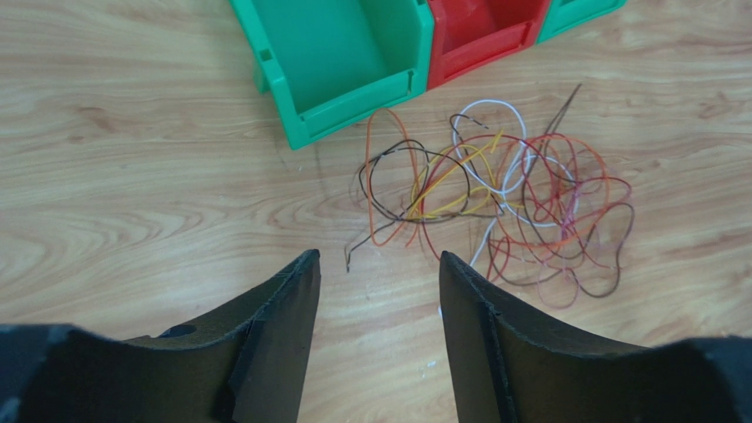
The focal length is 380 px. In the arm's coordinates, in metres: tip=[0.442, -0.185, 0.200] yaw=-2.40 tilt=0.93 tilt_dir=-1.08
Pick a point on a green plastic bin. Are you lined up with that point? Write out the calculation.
Green plastic bin: at (341, 49)
Where the gripper would land if lowered vertically: (310, 239)
Gap right in the picture ≈ 0.019 m
Gap up in the picture ≈ 0.159 m
Picture right, in the arm's axes = (cos(yaw), sin(yaw)) = (cos(-2.40), sin(-2.40)) = (-0.737, -0.675)
Picture up, in the arm's axes = (-sin(yaw), cos(yaw)) = (0.675, -0.737)
Move = gap right × picture right + gap up × picture up = 0.019 × (-0.737, -0.675) + 0.159 × (0.675, -0.737) = (0.093, -0.130) m
Goal = tip + move = (0.442, -0.185) + (0.093, -0.130) = (0.535, -0.315) m
Distance to move = √(0.093² + (-0.130)²) = 0.160 m
Lined up (within 0.02 m)? 0.160 ≥ 0.02, so no
